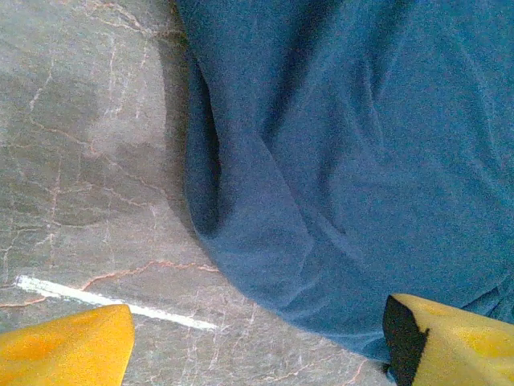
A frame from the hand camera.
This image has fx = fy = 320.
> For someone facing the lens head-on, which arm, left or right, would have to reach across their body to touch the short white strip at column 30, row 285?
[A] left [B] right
[A]
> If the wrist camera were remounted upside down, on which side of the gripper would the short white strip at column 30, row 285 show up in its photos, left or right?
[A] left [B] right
[B]
